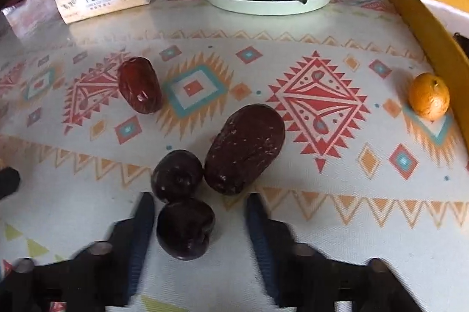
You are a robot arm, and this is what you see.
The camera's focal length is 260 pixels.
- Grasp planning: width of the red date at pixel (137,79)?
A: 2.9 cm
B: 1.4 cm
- A
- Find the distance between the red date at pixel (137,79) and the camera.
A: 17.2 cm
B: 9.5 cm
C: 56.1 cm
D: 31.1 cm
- A
